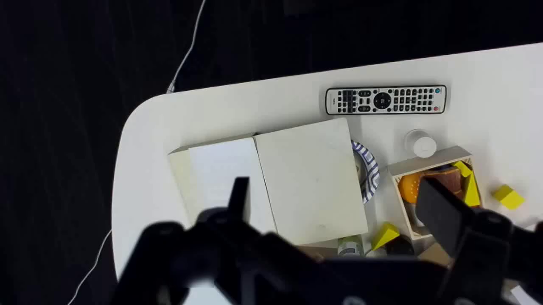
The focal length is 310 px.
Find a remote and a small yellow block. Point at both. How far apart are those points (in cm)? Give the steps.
Remote: at (406, 100), depth ≈ 54.5 cm
Small yellow block: at (506, 195), depth ≈ 54.2 cm
Offset across the image ≈ 24.0 cm
Depth offset = 54.5 - 54.2 = 0.3 cm
Distance = √(offset across the image² + depth offset²) = √(24.0² + 0.3²) = 24.0 cm
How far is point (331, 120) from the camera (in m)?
0.560
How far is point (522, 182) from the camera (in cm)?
56.3
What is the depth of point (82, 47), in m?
1.408
